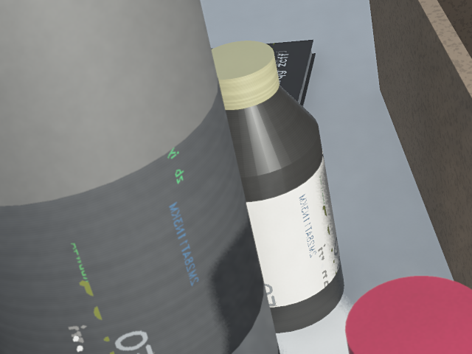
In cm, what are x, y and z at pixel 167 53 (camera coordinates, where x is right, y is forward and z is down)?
(-1.7, 22.9, -3.0)

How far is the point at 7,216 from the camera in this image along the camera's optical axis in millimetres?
233

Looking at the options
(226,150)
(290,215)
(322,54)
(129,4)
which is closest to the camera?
(129,4)

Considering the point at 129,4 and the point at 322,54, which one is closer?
the point at 129,4

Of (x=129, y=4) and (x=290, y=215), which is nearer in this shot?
(x=129, y=4)

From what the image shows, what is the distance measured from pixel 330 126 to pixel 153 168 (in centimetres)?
30.1

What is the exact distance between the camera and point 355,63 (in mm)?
581

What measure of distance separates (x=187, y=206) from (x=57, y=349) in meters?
0.054

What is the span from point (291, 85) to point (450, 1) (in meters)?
0.100

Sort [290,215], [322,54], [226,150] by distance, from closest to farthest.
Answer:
[226,150] < [290,215] < [322,54]

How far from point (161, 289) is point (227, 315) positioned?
2.9 cm

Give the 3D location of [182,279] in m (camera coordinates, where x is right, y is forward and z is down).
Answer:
(-0.014, 0.255, 0.028)

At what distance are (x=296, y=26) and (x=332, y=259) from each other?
0.277 meters

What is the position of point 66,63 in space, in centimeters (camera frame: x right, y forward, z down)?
(-3.8, 21.2, -2.5)

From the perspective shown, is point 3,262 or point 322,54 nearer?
point 3,262

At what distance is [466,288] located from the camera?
0.662 ft

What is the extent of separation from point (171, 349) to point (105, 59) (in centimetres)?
8.9

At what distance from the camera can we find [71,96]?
216mm

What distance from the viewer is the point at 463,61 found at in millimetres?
317

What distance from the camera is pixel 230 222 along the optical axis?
10.51 inches

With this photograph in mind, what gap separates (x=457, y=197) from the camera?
14.08 inches

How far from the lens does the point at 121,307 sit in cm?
25.0

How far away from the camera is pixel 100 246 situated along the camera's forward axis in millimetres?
238
